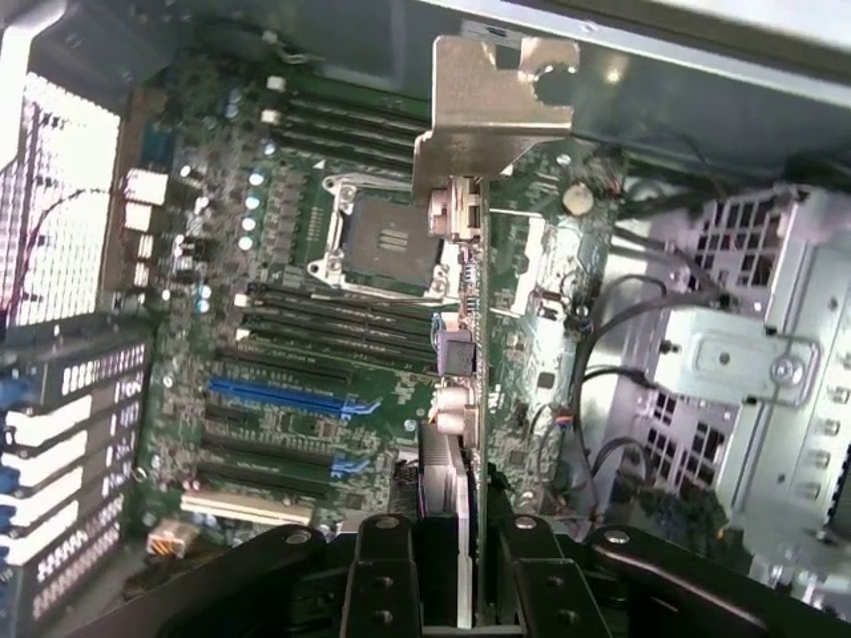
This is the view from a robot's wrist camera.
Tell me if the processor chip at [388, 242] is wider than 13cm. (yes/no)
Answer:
No
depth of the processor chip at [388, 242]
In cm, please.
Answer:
34cm
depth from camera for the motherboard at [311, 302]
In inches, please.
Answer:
14in
